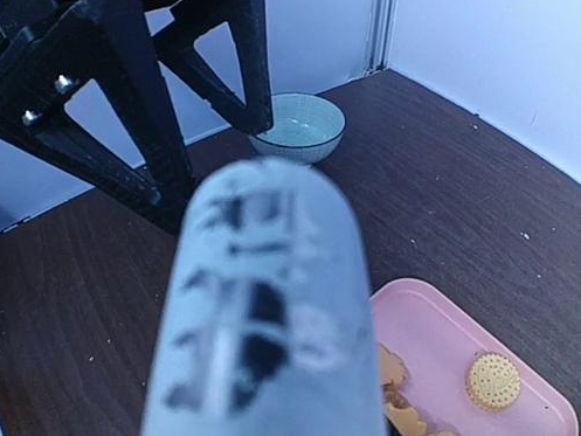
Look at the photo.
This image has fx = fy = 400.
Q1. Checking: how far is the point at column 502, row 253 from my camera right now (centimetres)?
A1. 37.5 cm

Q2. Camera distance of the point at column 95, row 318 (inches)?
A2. 12.3 in

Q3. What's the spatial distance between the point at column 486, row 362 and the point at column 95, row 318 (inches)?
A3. 13.1 in

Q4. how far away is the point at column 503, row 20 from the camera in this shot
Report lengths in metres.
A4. 0.474 m

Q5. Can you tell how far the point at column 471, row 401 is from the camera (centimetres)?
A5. 26.6 cm

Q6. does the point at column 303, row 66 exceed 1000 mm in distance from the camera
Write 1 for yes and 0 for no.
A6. 0

